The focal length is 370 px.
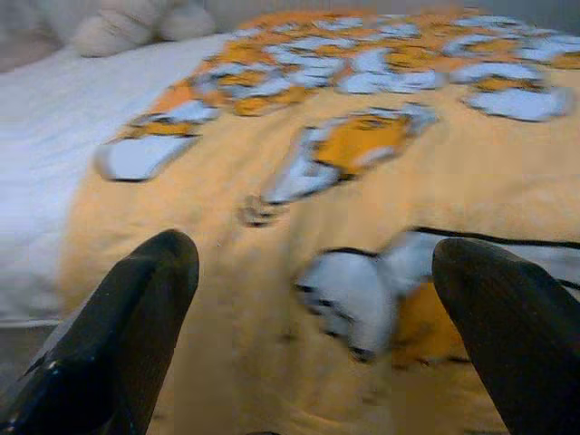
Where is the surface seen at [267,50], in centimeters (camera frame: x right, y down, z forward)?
(-5.7, -41.9, 93.3)

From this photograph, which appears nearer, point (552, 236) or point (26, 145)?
point (552, 236)

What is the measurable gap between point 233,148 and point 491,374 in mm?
411

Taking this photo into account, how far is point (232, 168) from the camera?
41.6 centimetres

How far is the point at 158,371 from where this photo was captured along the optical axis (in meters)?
0.076

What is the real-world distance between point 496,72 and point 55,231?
65.5cm

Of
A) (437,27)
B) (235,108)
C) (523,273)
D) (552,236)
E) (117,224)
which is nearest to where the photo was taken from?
(523,273)

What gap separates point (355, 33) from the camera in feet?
3.255

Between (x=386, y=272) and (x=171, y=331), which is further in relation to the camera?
(x=386, y=272)

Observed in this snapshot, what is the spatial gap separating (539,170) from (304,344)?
0.954 ft

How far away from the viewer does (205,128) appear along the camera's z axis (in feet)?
1.719

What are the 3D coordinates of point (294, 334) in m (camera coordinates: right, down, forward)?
(0.004, 0.118, 0.366)

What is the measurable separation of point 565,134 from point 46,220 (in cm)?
60.2

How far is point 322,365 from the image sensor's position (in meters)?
0.374

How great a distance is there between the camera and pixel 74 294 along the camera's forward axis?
0.394 metres

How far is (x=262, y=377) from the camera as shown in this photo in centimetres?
39.3

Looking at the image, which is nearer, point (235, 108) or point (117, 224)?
point (117, 224)

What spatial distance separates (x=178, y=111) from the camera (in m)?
0.609

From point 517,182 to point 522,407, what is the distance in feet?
1.125

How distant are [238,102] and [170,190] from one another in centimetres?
24.9

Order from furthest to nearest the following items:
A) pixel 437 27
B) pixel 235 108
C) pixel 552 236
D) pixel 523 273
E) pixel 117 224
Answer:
pixel 437 27
pixel 235 108
pixel 117 224
pixel 552 236
pixel 523 273

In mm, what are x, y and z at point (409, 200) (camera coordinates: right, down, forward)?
(112, -14, 348)

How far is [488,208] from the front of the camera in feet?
1.123
